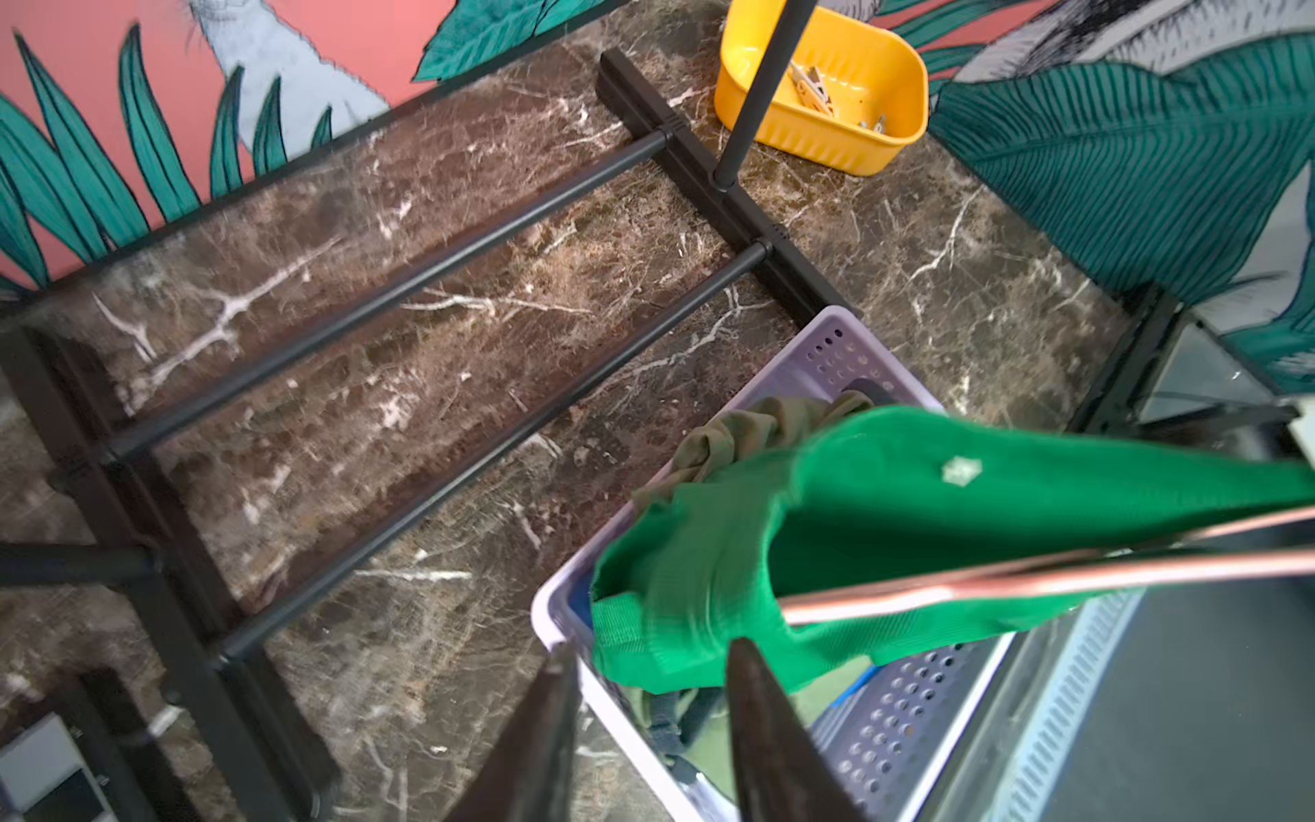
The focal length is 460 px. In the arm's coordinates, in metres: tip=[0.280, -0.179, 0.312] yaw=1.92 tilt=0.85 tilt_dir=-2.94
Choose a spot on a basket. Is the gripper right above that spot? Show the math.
Basket: at (833, 352)
Going straight down, the gripper lands at: (584, 609)
Error right in the picture ≈ 0.214 m
Error up in the picture ≈ 0.201 m
Picture right, in the arm's axes = (cos(yaw), sin(yaw)) = (cos(1.92), sin(1.92)) = (-0.342, 0.940)
Picture up, in the arm's axes = (-sin(yaw), cos(yaw)) = (-0.940, -0.342)
Move = error right * picture right + error up * picture up = 0.214 * (-0.342, 0.940) + 0.201 * (-0.940, -0.342) = (-0.262, 0.132) m
Target = tip + move = (0.280, -0.179) + (-0.262, 0.132) = (0.018, -0.047) m
Distance to move = sqrt((-0.262)^2 + 0.132^2) = 0.293 m
Lined up (within 0.02 m)? 0.293 >= 0.02, so no
